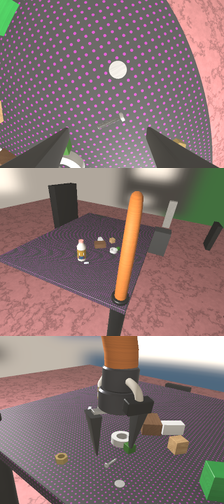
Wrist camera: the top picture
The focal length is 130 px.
Question: depth of the spot at pixel [10, 24]
Answer in mm.
Answer: It's roughly 140mm from the lens.

Question: What depth does the camera see the spot at pixel [104, 66] at? Answer in mm.
Answer: It's roughly 157mm from the lens.

Question: The coin seen at [117, 69] — depth? Answer in mm.
Answer: Roughly 157mm from the viewpoint.

Question: If I'm looking through this camera, how far away is the spot at pixel [201, 60]? Answer in mm.
Answer: That's 1083mm.

Question: Which one is farther, camera-wise: the spot at pixel [109, 113] or the spot at pixel [199, 49]?
Answer: Farther: the spot at pixel [199, 49]

